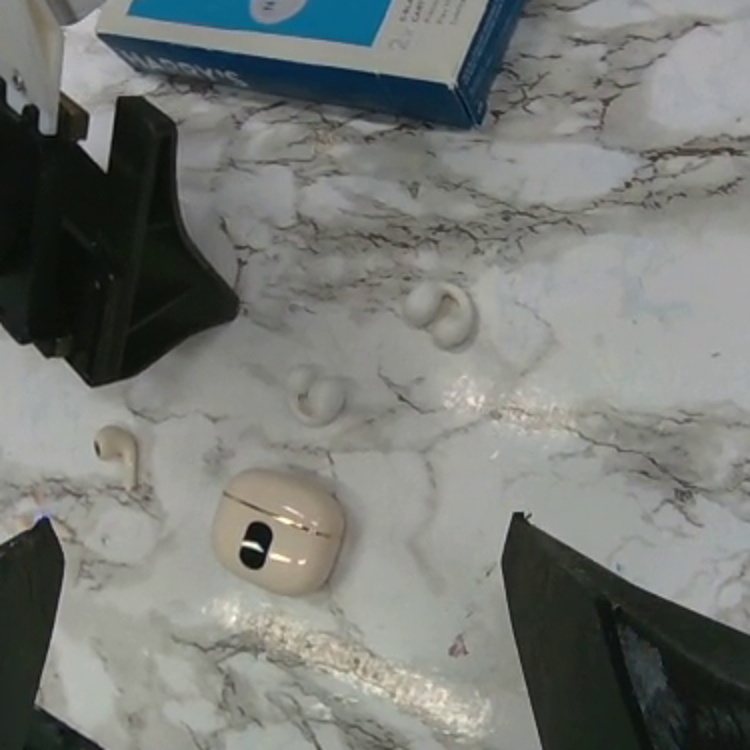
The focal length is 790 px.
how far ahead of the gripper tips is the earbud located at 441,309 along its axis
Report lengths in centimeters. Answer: Approximately 15.7 centimeters.
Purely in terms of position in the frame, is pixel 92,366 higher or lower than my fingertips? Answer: Pixel 92,366 is higher in the frame.
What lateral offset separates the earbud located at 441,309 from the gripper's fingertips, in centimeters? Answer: For the earbud located at 441,309: 5.8 centimeters to the right.
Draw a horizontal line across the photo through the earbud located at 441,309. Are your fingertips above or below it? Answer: The fingertips appear below the earbud located at 441,309 in the photo.
